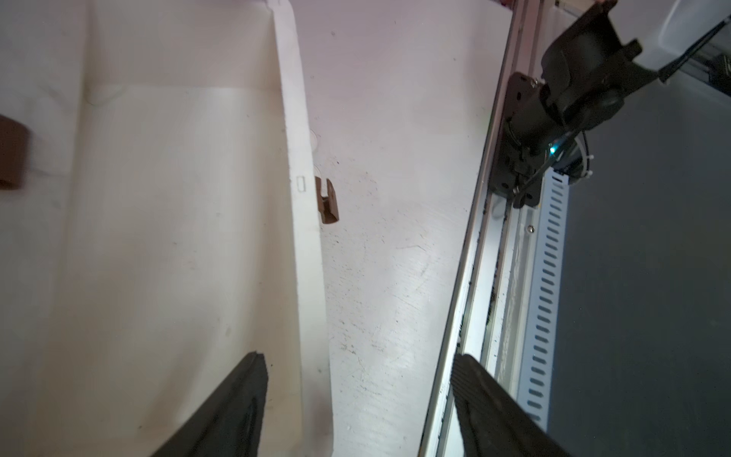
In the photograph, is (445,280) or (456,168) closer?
(445,280)

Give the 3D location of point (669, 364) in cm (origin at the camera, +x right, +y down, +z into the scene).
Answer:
(37.8, 16.4, 31.9)

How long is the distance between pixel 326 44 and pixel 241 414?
0.388 m

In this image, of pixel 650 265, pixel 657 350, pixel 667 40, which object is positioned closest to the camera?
pixel 667 40

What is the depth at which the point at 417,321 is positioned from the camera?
0.280 meters

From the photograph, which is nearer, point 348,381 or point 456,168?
point 348,381

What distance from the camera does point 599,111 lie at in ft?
0.826

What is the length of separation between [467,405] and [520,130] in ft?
1.122

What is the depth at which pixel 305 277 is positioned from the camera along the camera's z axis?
0.130 meters

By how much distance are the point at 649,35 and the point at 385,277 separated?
29.9cm

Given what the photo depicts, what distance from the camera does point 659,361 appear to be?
31.7 centimetres

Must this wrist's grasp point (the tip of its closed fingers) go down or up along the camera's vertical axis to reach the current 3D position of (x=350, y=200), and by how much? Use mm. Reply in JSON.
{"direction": "up", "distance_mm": 76}

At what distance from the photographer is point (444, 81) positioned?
0.368 metres

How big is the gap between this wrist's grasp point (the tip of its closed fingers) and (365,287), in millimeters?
184

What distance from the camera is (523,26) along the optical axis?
42.8cm

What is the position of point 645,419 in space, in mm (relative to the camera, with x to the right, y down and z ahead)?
(323, 211, 295)

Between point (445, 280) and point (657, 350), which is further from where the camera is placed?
point (657, 350)

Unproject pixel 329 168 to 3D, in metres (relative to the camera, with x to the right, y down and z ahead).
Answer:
(-0.043, -0.062, 0.303)

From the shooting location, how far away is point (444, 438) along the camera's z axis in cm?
25.7

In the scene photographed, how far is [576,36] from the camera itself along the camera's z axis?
9.77 inches

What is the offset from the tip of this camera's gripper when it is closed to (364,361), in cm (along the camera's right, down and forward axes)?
(-0.2, 8.0, 16.5)

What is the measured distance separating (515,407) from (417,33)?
44.3cm

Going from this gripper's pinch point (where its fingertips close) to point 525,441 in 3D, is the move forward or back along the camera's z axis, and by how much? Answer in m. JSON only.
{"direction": "back", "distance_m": 0.036}

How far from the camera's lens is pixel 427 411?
0.857ft

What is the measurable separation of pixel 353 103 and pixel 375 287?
0.219m

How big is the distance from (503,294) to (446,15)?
39.9 centimetres

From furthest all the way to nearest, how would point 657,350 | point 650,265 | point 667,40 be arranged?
point 650,265 → point 657,350 → point 667,40
